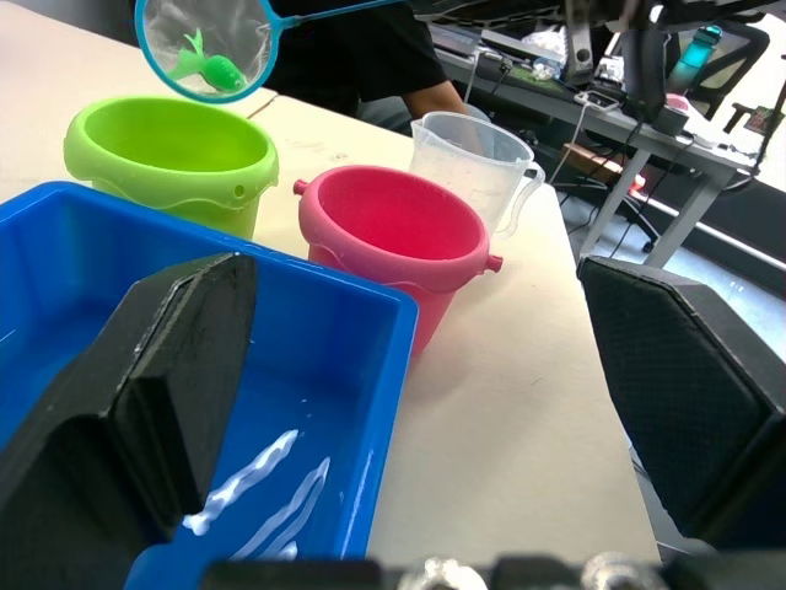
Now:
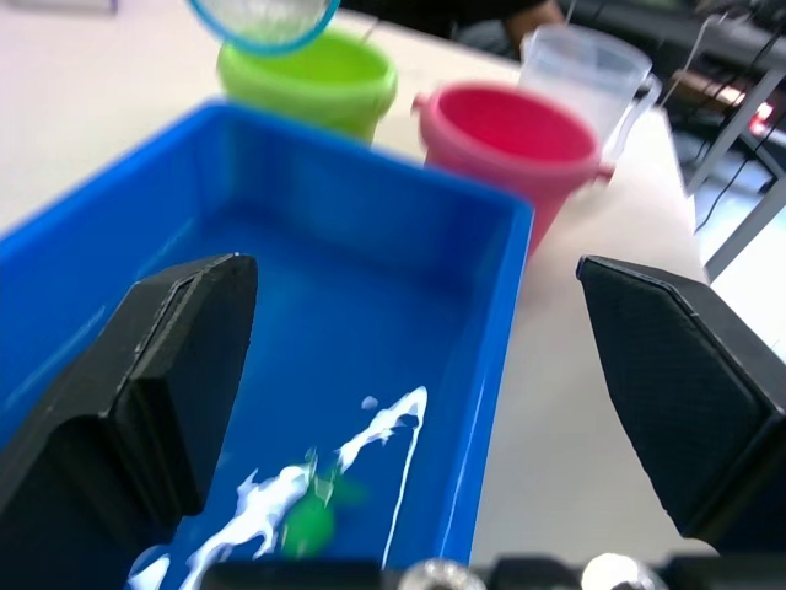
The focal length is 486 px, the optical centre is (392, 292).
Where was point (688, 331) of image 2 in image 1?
on the gripper
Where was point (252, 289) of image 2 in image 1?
on the gripper
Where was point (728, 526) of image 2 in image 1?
on the gripper
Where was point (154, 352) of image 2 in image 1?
on the gripper
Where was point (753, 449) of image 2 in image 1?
on the gripper
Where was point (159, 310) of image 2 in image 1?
on the gripper
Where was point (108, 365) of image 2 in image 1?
on the gripper
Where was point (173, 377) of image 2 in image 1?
on the gripper
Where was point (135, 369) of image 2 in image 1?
on the gripper
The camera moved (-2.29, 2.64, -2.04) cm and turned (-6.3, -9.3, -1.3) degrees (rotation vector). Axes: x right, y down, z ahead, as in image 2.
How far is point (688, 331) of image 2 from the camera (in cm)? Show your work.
Same point in image 1: it moves with the camera, so can't triangulate
Depth ≈ 6.7 cm
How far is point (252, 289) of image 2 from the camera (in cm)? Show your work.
Same point in image 1: it moves with the camera, so can't triangulate
Depth ≈ 9.8 cm
